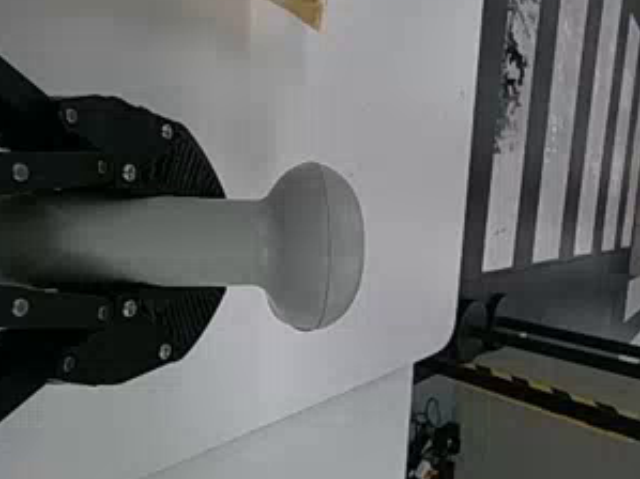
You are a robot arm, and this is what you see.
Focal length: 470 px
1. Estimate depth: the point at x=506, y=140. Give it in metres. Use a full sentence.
The distance between the lens and the point at x=506, y=140 is 2.386 m.
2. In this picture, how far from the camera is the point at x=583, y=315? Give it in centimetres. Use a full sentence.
Measured from the camera, the point at x=583, y=315 is 403.8 cm away.
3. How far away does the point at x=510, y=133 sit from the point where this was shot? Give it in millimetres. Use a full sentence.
The estimated depth of the point at x=510, y=133 from the camera is 2405 mm.
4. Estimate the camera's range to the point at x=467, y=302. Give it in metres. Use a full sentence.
Looking through the camera, the point at x=467, y=302 is about 2.289 m away.
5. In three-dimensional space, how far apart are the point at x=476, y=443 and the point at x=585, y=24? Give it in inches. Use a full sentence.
The point at x=585, y=24 lies at a distance from the point at x=476, y=443 of about 114.0 in.
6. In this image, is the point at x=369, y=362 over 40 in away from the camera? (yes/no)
No.
